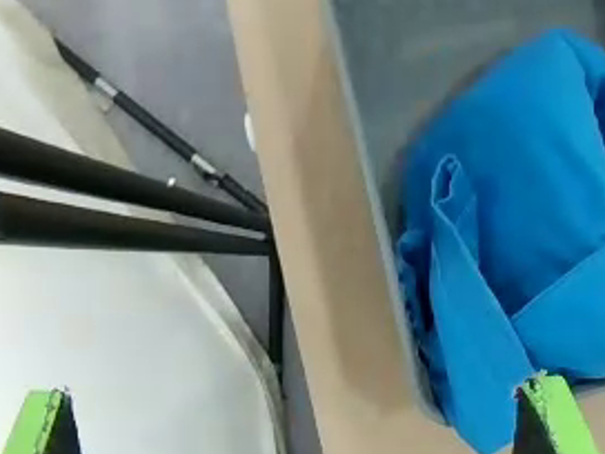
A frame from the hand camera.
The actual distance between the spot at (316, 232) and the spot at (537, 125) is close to 18 cm.
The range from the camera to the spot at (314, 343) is 54 cm.
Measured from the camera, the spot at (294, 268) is 55 cm away.
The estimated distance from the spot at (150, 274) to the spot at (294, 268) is 76 cm.
